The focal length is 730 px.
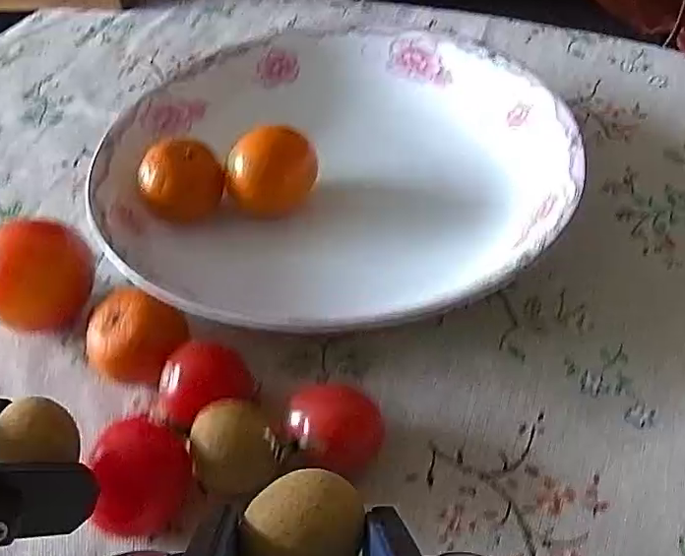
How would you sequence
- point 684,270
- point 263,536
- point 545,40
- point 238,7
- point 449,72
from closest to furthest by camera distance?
point 263,536 → point 684,270 → point 449,72 → point 545,40 → point 238,7

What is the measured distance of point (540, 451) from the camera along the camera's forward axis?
0.204m

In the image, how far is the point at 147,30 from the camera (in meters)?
0.413

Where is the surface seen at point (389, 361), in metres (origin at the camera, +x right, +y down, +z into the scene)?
(0.015, 0.026, 0.232)

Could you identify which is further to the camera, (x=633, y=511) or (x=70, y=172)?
(x=70, y=172)

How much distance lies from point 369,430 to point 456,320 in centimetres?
6.3

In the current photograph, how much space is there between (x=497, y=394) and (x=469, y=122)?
0.128 meters

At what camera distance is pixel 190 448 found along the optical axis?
195 millimetres

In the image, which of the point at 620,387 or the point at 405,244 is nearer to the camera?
the point at 620,387

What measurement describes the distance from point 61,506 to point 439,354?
0.417 feet

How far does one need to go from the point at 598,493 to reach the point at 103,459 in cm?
13.8

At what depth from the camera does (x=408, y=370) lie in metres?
0.229

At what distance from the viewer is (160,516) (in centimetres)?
18.7

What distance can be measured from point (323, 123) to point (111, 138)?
0.091 meters

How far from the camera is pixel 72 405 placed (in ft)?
0.747

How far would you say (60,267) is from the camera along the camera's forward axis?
0.234 metres

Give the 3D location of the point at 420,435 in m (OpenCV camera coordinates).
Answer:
(0.023, 0.046, 0.212)

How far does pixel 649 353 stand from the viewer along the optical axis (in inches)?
8.78

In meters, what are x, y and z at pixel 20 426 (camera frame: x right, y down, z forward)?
(-0.078, 0.035, 0.163)

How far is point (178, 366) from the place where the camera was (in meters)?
0.210

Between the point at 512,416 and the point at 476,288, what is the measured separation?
0.136 ft

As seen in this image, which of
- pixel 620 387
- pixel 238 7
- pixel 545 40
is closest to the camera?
pixel 620 387

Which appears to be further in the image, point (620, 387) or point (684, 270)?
point (684, 270)
